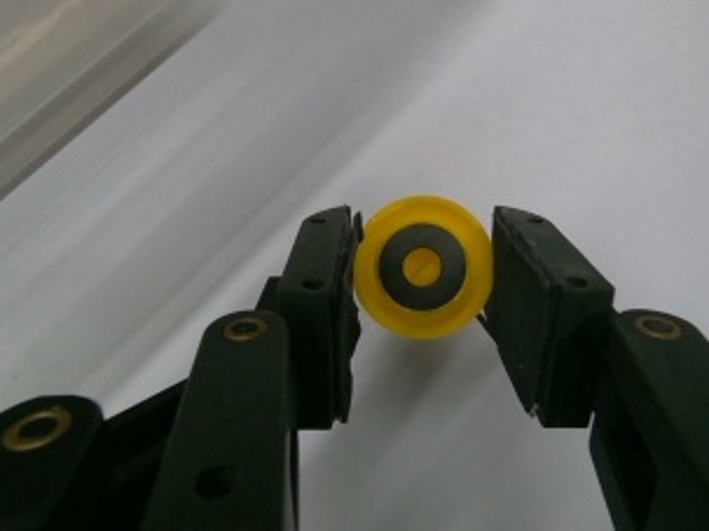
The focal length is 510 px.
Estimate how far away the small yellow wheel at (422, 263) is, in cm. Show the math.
Physical size: about 2.6 cm
Edges: (422, 197), (422, 338)
Size in the image = 338 - 197 = 141 px
Distance from the camera = focal length * physical size / size in the image = 510 * 2.6 / 141 = 9.4 cm
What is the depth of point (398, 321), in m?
0.09
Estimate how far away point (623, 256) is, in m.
0.14
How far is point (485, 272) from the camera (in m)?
0.09
